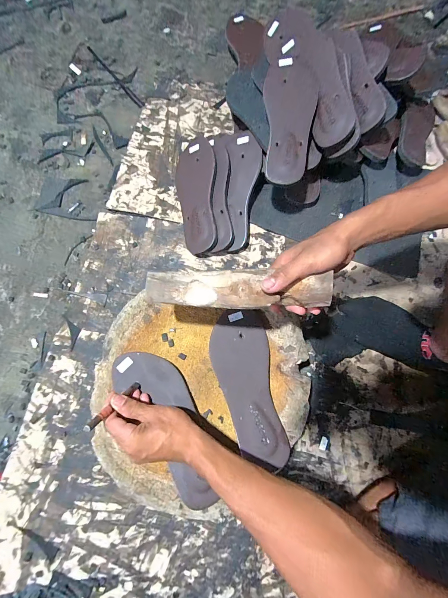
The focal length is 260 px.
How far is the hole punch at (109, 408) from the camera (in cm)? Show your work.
Edges: (85, 430), (139, 383)
Actual size: about 10.1 cm
Apparent size = sqrt((139 - 85)^2 + (430 - 383)^2) = 72 px
Distance = focal length * actual size / apparent size = 260 * 10.1 / 72 = 36.5 cm
